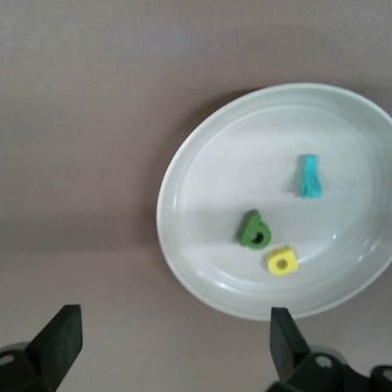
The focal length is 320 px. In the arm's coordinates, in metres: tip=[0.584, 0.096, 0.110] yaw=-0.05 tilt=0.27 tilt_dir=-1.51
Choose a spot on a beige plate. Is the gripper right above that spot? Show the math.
Beige plate: pixel (289, 200)
Spot straight below the gripper: (181, 226)
Error right in the picture ≈ 0.088 m
Error up in the picture ≈ 0.015 m
Picture right, in the arm's axes = (cos(yaw), sin(yaw)) = (cos(-0.05), sin(-0.05)) = (0.999, -0.050)
Picture up, in the arm's axes = (-sin(yaw), cos(yaw)) = (0.050, 0.999)
Move = error right * picture right + error up * picture up = 0.088 * (0.999, -0.050) + 0.015 * (0.050, 0.999) = (0.089, 0.011) m
Goal = tip + move = (0.584, 0.096) + (0.089, 0.011) = (0.673, 0.107) m
Length of the move = sqrt(0.089^2 + 0.011^2) = 0.090 m
Lined up (within 0.02 m)? 0.090 >= 0.02, so no
